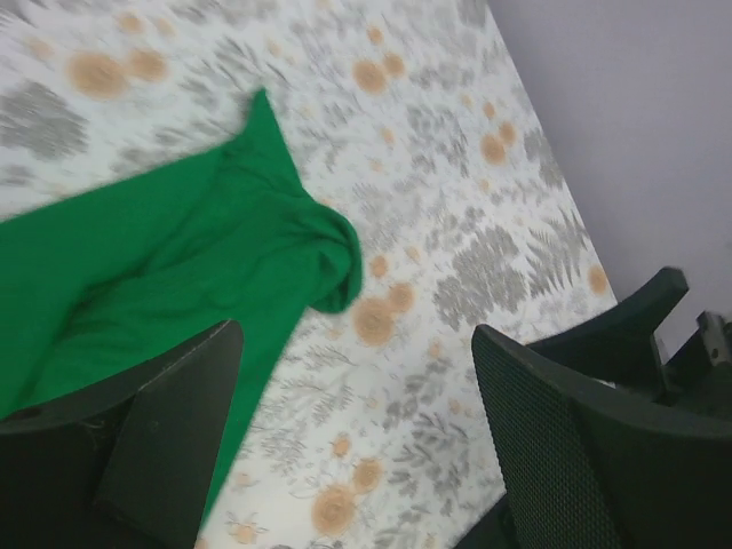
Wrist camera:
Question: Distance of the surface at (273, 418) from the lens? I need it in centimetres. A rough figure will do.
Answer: 38 centimetres.

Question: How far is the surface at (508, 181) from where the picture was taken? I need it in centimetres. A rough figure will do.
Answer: 56 centimetres.

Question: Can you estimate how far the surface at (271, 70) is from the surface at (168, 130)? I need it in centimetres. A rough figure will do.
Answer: 12 centimetres.

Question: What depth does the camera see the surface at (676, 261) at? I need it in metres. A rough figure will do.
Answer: 0.58 metres.

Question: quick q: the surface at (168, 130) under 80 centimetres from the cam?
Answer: Yes.

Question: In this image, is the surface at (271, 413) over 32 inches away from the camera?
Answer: No.

